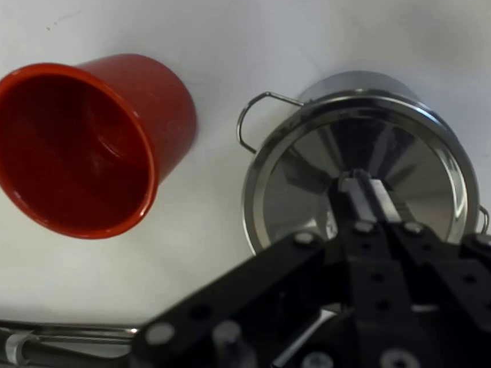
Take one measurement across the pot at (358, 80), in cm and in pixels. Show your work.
Actual size ≈ 9.0 cm
Opposite edges: (251, 164), (466, 154)
Apparent size = sqrt((466 - 251)^2 + (164 - 154)^2) = 215 px
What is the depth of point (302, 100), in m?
0.26
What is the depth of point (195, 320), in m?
0.09
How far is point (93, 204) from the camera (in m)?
0.24
